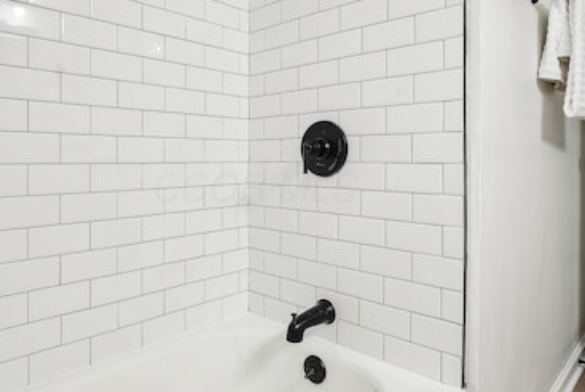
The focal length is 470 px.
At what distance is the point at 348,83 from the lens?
1.52m

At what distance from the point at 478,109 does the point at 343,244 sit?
0.59 metres

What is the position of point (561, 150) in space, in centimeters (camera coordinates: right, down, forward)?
(113, -19, 207)

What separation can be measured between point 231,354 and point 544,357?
1.23 metres

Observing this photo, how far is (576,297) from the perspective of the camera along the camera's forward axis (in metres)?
2.41

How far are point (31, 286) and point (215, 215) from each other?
0.69m

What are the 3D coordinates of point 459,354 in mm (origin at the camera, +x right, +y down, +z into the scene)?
(456, 437, 1340)

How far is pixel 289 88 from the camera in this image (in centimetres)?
169

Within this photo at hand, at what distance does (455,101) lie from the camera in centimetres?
131

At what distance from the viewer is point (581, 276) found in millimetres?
2490

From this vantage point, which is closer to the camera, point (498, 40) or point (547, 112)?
point (498, 40)

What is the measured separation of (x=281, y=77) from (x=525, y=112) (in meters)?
0.84

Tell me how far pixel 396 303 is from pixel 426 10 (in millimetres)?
862

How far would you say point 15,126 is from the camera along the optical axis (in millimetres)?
1173

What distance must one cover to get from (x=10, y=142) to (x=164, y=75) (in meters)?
0.55

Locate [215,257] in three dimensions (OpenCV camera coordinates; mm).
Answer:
(-295, 231, 1753)

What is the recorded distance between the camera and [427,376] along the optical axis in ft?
4.58

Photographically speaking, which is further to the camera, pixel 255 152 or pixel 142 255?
pixel 255 152

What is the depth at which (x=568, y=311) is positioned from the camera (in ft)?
7.45

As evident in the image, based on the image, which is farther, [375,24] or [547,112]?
[547,112]

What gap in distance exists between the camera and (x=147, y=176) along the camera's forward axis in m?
1.50
